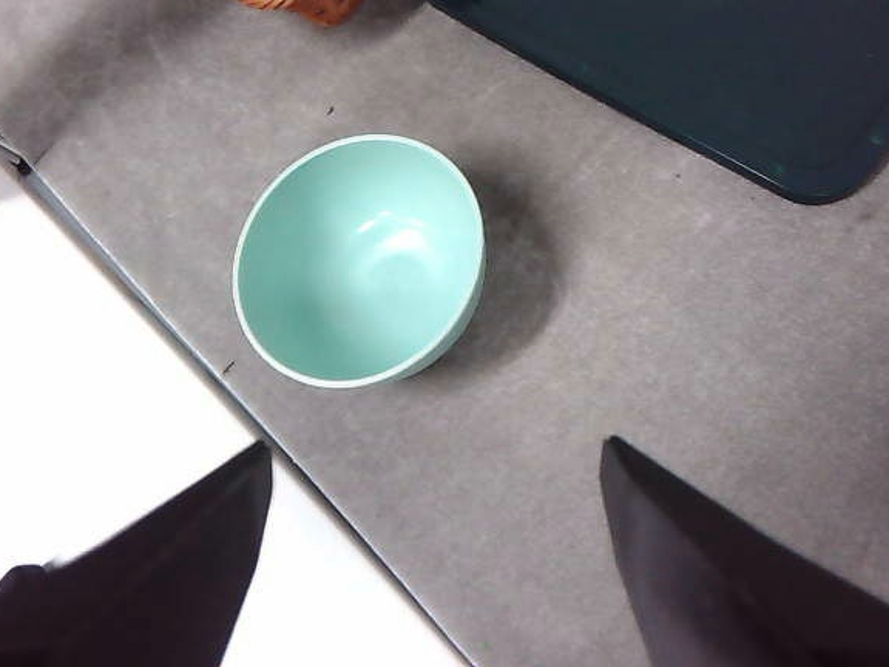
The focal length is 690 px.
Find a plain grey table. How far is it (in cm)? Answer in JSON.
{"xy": [656, 391], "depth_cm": 30.5}
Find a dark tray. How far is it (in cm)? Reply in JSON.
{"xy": [730, 34], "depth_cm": 33.9}
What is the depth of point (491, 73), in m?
0.38
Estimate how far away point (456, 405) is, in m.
0.33
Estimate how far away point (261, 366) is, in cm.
37.0
